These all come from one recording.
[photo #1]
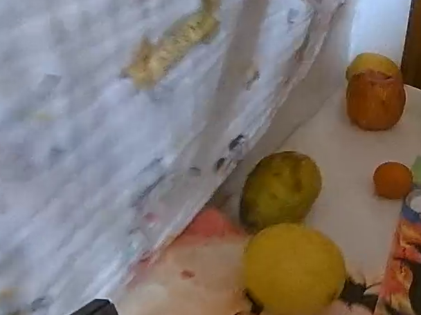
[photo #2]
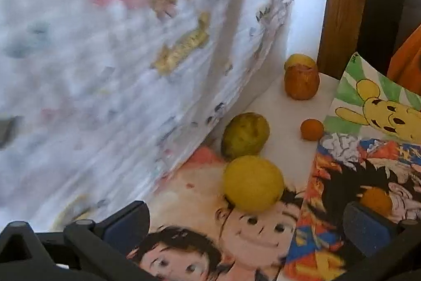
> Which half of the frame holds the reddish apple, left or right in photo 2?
Right
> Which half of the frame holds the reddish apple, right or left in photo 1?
Right
